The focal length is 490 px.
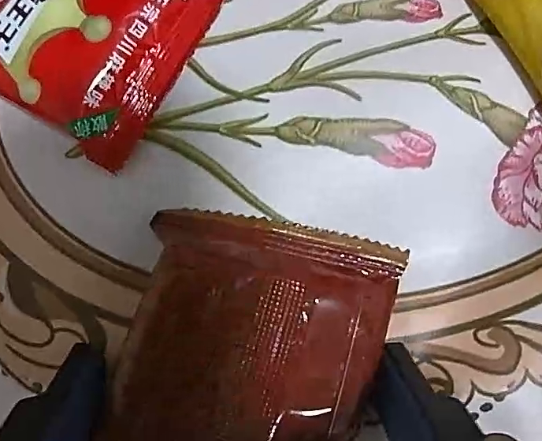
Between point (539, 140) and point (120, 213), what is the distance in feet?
0.393

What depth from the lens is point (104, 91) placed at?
0.373 feet

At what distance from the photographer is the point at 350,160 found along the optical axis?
123 millimetres

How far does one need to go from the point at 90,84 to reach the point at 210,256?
54mm

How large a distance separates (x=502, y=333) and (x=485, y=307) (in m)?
0.010

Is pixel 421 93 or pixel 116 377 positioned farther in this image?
pixel 421 93

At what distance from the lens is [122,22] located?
4.44 inches

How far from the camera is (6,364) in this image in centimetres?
11.2

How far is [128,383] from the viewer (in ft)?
0.320

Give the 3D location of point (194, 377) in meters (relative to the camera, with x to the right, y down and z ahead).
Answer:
(-0.016, 0.033, 0.098)

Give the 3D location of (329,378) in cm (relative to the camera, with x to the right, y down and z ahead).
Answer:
(1.3, 3.4, 10.0)

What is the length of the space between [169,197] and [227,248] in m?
0.025

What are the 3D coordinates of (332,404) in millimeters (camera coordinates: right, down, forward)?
(14, 39, 99)

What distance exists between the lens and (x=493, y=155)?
0.126m

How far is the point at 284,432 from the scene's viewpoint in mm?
97

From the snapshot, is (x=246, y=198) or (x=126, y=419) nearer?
(x=126, y=419)

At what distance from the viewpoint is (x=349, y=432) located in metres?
0.098

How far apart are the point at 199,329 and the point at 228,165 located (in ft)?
0.138

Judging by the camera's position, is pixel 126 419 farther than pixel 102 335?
No

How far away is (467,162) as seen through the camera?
12.5 cm

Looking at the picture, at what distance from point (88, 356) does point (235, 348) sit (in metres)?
0.033
